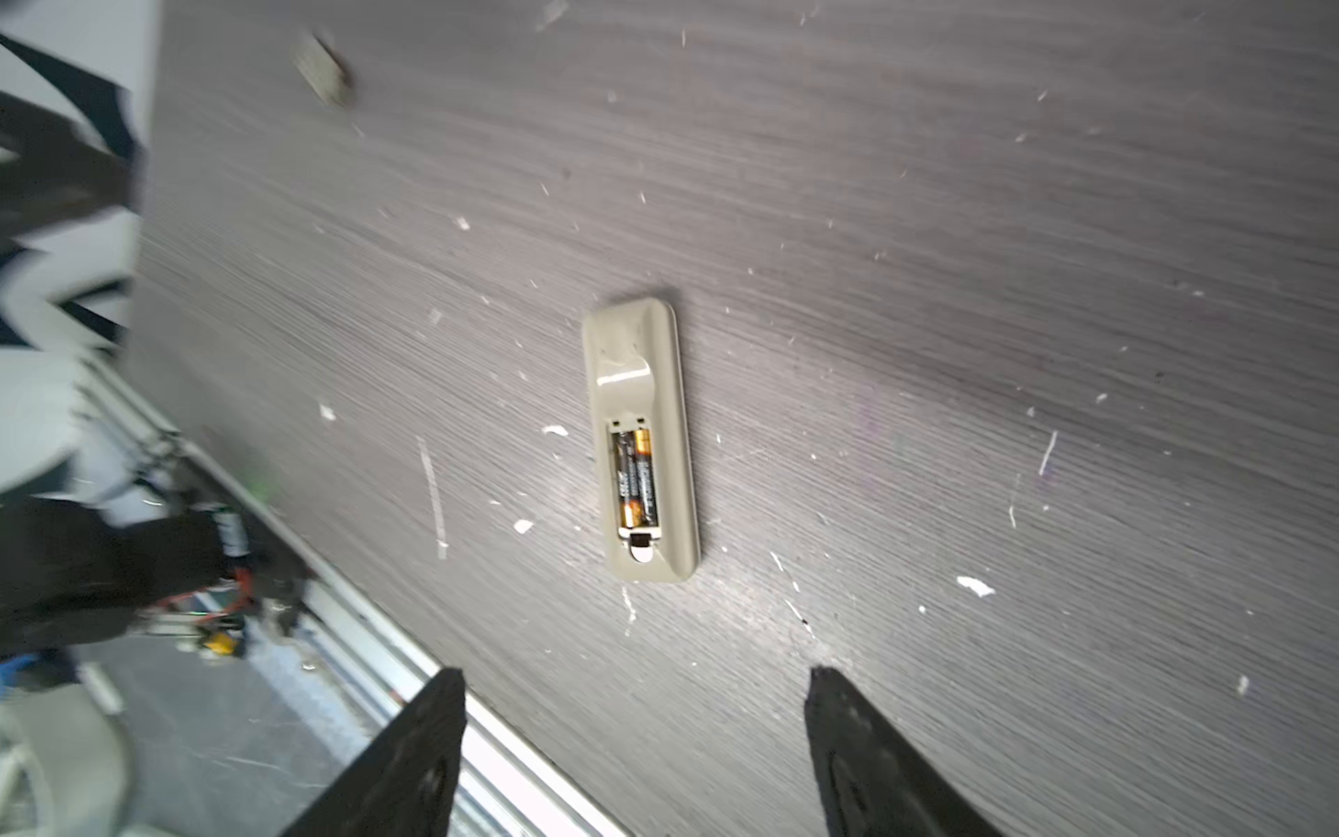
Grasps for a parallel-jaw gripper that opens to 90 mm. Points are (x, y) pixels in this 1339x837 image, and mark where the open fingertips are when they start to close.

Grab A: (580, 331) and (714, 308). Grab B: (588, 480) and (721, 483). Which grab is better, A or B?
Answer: B

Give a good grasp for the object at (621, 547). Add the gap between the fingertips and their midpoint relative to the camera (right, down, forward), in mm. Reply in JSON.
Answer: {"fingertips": [[588, 446], [711, 434]], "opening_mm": 70, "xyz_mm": [3, 8, 245]}

